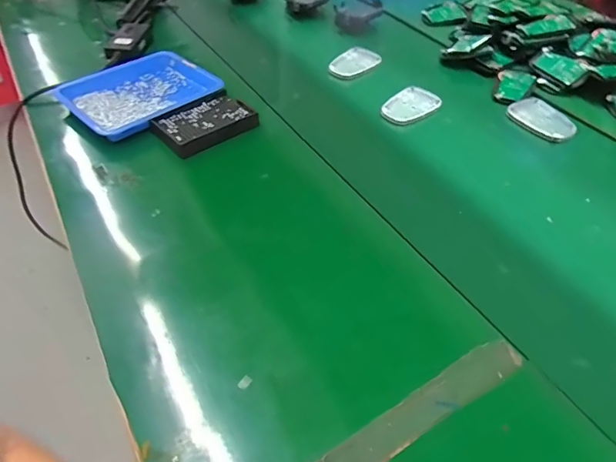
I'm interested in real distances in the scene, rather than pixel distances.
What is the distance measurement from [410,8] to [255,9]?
0.406 meters

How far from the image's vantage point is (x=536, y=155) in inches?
25.15

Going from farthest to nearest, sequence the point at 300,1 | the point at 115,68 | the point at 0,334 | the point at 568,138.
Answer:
the point at 0,334 > the point at 300,1 > the point at 115,68 > the point at 568,138

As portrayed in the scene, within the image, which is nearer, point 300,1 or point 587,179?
point 587,179

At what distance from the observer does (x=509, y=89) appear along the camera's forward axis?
0.748 m

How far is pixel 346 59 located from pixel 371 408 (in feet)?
2.176

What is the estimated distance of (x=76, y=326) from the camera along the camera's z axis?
1.492 meters

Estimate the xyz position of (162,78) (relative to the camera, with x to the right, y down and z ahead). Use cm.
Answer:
(-25.7, -26.9, 75.6)

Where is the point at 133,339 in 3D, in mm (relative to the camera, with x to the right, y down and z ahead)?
(-166, 103, 407)

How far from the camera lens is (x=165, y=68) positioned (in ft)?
2.492

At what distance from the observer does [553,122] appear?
682 millimetres

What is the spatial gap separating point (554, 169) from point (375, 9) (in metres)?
0.556

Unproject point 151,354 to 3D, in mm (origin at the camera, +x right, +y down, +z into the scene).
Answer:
(-145, 115, 398)

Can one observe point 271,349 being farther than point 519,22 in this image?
No

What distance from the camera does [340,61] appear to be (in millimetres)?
821

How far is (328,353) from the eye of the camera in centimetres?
41.4

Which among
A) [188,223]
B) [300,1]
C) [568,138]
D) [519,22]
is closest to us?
[188,223]

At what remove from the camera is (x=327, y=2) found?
0.995 meters

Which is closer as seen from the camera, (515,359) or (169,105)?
(515,359)

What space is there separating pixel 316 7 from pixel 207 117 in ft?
1.633

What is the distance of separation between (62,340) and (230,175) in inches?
49.42

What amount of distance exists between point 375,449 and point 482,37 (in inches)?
31.48

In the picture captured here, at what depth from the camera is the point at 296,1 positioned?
970 millimetres
